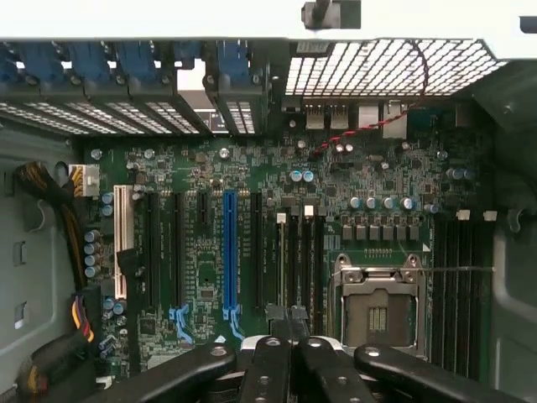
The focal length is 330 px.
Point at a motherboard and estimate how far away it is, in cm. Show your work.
Location: (243, 227)
Edge pixels: (85, 257), (435, 231)
Size in pixels = √((435 - 85)² + (257 - 231)²) = 351 px
True size ≈ 27.4 cm
Distance = focal length · true size / size in pixels = 330 · 27.4 / 351 = 25.8 cm
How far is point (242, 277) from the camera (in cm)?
26.1
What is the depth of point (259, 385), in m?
0.08
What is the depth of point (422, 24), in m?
0.11
